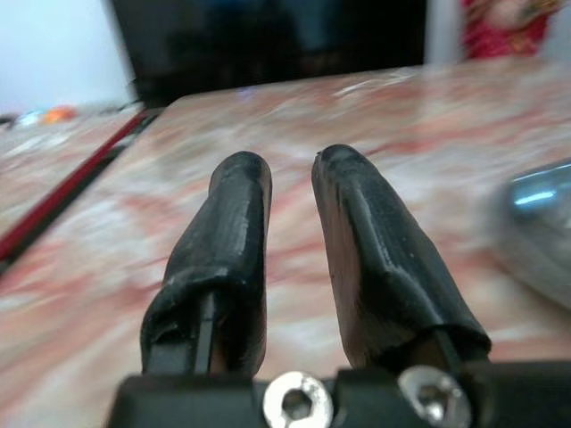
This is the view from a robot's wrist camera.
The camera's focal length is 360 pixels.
between the spot at pixel (493, 271) and the spot at pixel (500, 342) which is further from camera
Answer in a sentence.
It's the spot at pixel (493, 271).
between the spot at pixel (505, 146) and the spot at pixel (417, 42) which is further from camera
Answer in a sentence.
It's the spot at pixel (417, 42).
between the spot at pixel (207, 132) and the spot at pixel (517, 61) which is further from camera
Answer in a sentence.
It's the spot at pixel (517, 61).
How far into the scene is the spot at pixel (467, 39), counting from the camera? Answer in a sentence.
It's about 89.4 centimeters away.
Please estimate how far the spot at pixel (417, 42) lies from the spot at pixel (517, 61). Tell me briefly.
Estimated: 23.2 centimeters.
